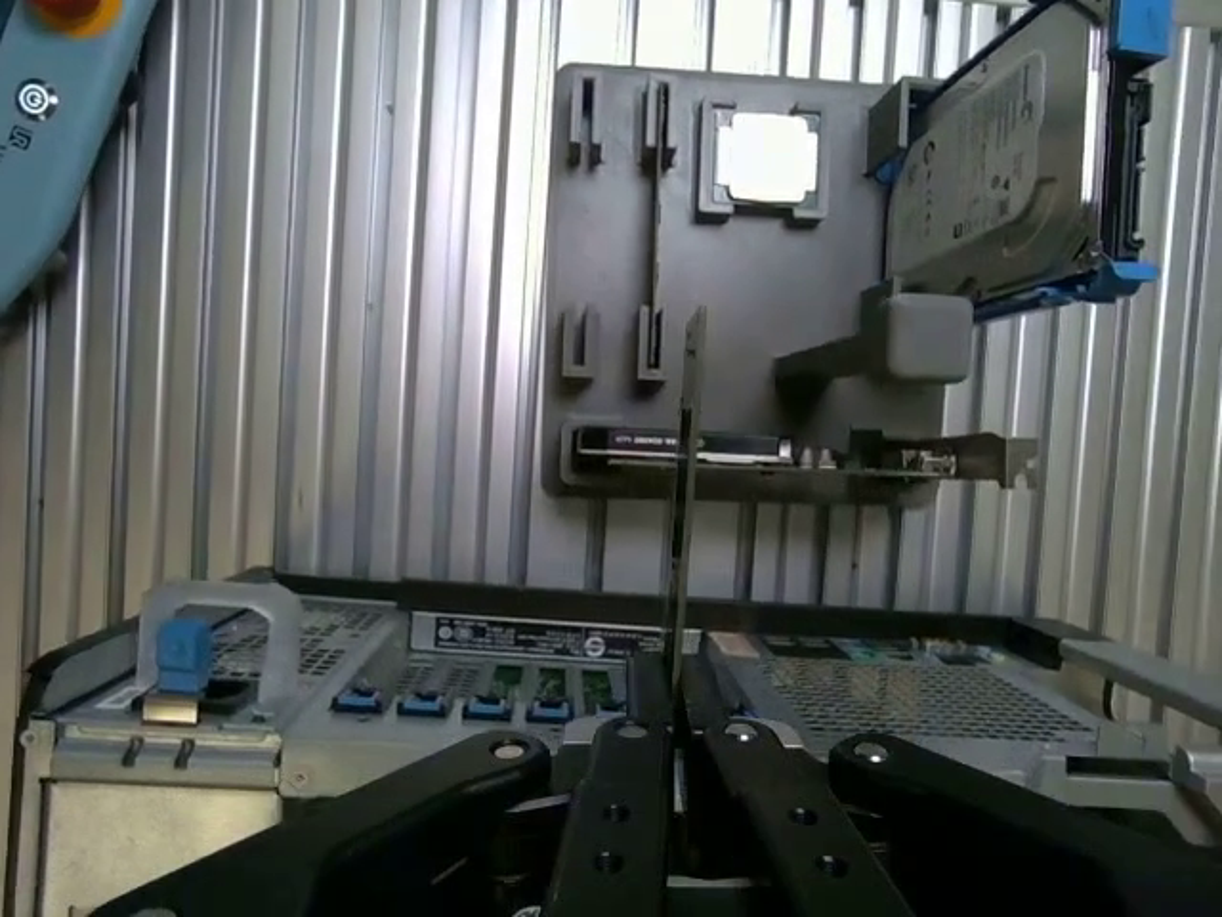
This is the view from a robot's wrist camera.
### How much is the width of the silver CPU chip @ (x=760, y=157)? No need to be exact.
5 centimeters

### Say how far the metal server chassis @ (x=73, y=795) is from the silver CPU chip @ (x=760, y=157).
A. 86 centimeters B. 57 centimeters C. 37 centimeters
C

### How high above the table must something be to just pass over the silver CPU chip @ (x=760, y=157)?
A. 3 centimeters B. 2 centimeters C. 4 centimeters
B

